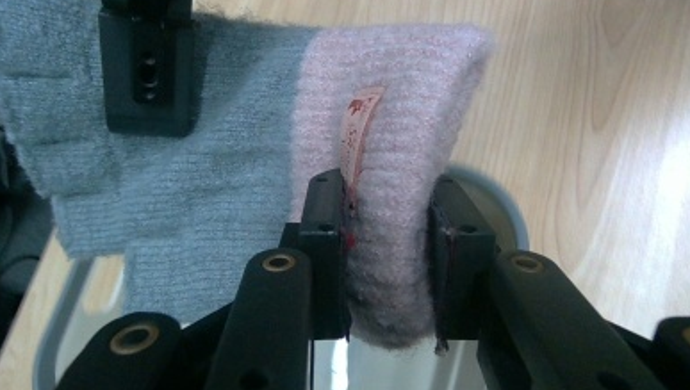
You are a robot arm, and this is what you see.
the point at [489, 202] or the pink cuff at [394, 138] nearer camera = The pink cuff at [394, 138]
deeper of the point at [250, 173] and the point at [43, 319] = The point at [43, 319]
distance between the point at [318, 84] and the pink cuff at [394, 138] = 1.8 inches
